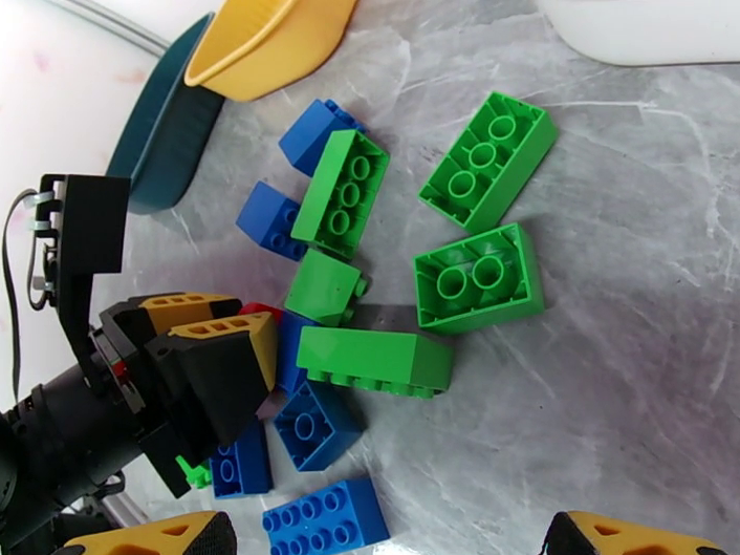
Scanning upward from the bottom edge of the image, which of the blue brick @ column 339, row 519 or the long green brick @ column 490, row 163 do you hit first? the blue brick
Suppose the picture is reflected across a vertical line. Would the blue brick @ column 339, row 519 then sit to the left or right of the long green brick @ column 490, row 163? right
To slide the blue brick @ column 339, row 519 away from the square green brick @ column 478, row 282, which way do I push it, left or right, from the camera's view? left
